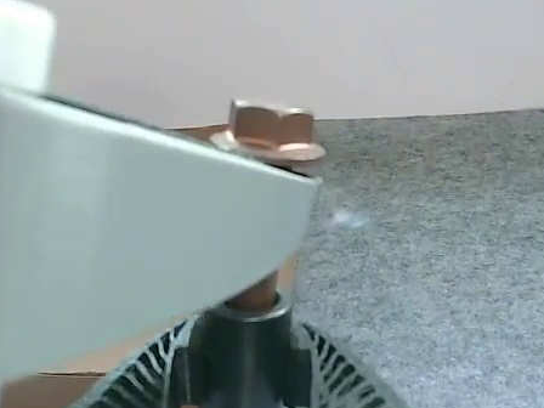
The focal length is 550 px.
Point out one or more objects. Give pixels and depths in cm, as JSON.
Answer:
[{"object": "bolt", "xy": [271, 134], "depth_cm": 9.8}, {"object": "sleeve", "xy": [236, 377], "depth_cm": 10.6}]

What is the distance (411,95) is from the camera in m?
0.430

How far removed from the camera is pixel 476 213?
337mm

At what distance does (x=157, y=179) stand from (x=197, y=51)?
1.302ft

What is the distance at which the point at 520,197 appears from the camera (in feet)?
1.120

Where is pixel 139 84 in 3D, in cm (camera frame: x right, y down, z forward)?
(-10.9, -9.8, 46.7)

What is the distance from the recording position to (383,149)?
40.7 cm

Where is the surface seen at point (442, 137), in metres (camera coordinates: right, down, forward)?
(0.128, -0.050, 0.406)

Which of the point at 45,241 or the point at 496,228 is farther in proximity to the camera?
the point at 496,228

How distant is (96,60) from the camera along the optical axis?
18.18 inches

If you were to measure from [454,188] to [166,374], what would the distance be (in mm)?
295

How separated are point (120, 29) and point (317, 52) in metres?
0.154

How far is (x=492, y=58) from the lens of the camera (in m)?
0.402

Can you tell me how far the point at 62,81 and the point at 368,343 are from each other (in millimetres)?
349

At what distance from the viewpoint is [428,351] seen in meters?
0.265

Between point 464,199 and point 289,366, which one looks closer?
point 289,366

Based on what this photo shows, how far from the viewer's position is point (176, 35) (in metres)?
0.437

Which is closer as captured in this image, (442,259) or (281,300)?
(281,300)
